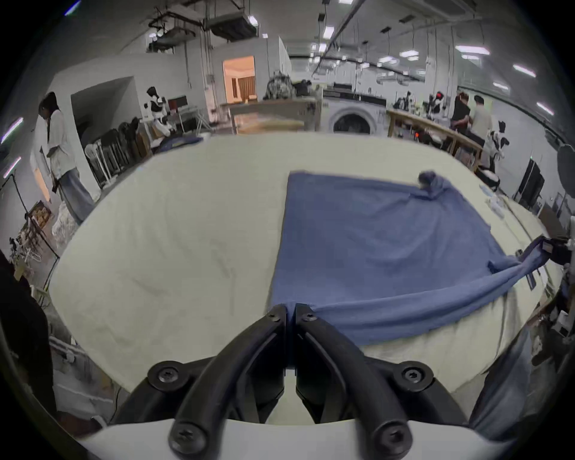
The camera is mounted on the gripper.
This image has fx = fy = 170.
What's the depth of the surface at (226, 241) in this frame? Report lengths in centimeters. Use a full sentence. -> The distance from the camera to the surface at (226, 241) is 29.2 cm.
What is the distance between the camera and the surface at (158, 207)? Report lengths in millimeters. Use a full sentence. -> Seen from the camera, the surface at (158, 207) lies at a depth of 366 mm.
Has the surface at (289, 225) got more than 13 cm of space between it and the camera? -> Yes
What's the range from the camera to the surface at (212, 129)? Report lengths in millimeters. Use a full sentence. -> The surface at (212, 129) has a depth from the camera of 3959 mm.
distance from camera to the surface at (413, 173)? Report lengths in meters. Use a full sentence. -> From the lens, the surface at (413, 173) is about 0.497 m away.
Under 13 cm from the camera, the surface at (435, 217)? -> No
